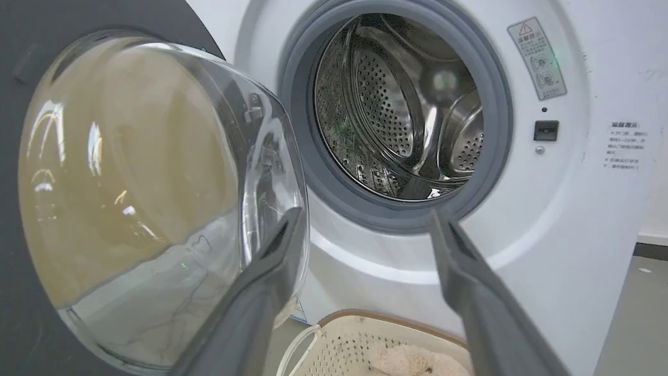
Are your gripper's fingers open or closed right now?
Open
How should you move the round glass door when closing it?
Swing it gently on its hinge
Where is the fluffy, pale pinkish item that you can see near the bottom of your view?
It is in the cream-coloured basket in front of the washing machine.
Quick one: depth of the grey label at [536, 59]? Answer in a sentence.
The camera's distance to the grey label at [536, 59] comes out to 300 mm.
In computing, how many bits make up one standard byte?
Eight bits
